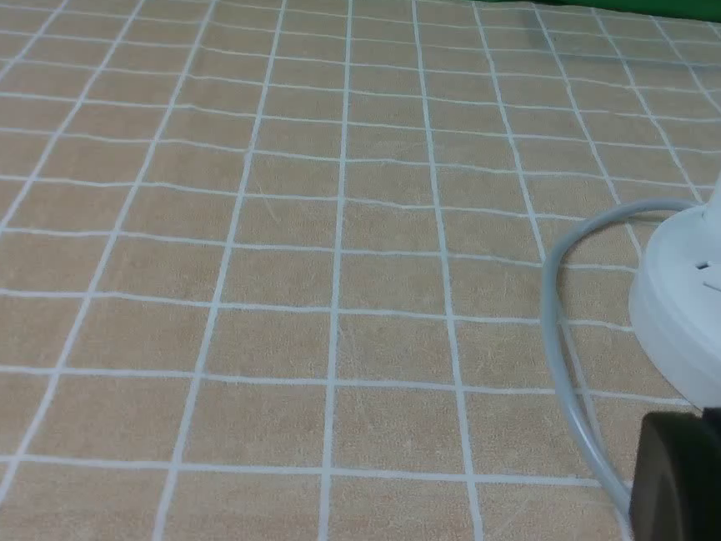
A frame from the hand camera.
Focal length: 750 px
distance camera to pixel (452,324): 0.32 metres
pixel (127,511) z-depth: 0.24 metres
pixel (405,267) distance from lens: 0.35 metres
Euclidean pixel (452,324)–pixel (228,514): 0.12 metres
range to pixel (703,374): 0.28 metres
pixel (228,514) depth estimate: 0.24 metres
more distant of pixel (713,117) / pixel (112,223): Pixel (713,117)
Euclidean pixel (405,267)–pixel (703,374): 0.14 metres
